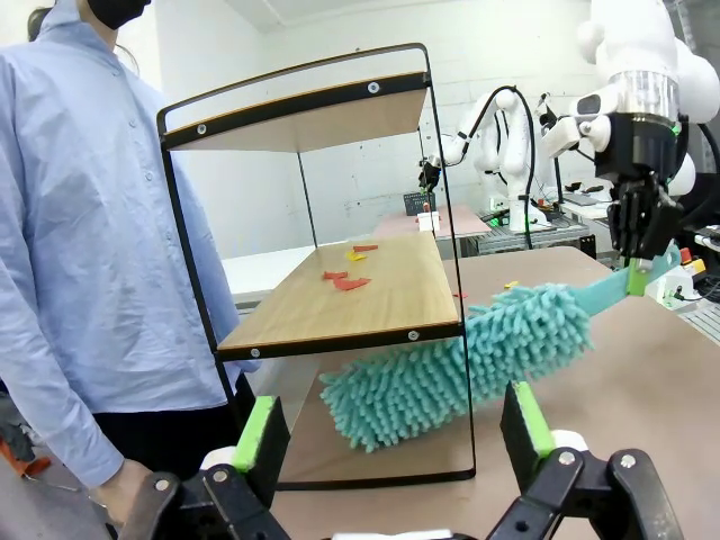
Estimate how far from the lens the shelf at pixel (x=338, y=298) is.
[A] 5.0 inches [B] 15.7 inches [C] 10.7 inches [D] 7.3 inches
B
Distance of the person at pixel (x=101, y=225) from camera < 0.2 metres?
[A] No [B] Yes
A
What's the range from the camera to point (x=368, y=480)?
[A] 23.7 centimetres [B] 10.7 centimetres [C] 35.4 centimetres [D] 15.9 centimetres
C
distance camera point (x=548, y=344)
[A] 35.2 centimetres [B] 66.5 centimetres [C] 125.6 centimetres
A
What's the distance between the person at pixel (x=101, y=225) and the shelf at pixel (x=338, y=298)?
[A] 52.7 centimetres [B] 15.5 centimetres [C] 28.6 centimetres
C
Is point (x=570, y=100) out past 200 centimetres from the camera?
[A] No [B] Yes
B
